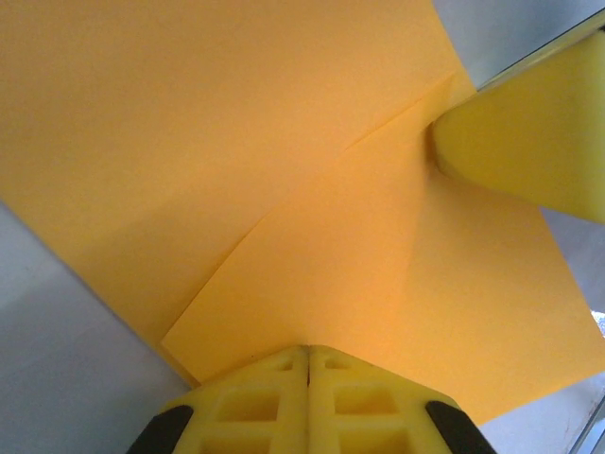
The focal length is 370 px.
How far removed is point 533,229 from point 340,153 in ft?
0.307

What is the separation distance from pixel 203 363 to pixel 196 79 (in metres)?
0.059

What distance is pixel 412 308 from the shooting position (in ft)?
0.368

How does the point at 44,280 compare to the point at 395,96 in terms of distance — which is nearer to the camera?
the point at 44,280

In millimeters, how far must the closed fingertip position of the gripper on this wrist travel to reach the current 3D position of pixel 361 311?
21

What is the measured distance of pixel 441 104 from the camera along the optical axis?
4.04 inches

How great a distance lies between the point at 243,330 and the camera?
0.277 ft

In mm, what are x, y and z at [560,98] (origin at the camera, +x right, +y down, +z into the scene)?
(48, -24, 68)

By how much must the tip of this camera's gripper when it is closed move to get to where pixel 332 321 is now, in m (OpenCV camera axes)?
(0.006, -0.010, 0.004)

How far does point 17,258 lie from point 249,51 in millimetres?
56

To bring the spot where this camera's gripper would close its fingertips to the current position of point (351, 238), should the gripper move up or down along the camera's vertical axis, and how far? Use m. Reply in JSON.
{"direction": "up", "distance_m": 0.032}

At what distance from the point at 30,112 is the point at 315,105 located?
0.175ft

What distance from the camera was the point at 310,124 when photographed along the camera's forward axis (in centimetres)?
8.4

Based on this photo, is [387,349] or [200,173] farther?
[387,349]

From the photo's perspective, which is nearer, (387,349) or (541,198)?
(541,198)

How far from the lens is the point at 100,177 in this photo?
64 mm

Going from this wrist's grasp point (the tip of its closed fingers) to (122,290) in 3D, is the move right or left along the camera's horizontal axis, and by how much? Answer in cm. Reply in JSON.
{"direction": "left", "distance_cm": 3.6}

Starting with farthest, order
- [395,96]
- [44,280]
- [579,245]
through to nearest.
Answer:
[579,245] > [395,96] > [44,280]

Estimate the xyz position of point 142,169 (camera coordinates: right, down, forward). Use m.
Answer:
(-0.029, -0.010, 0.068)

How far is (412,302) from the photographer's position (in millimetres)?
112

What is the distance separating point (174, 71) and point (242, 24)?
1.7 cm

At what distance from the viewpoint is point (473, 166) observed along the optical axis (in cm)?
8.6

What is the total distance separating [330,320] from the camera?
98 millimetres

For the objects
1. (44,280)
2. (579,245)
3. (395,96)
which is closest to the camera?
(44,280)

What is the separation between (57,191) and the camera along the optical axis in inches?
2.42

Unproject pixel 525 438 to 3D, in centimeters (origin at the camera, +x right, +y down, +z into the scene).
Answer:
(10.7, 10.2, 17.6)
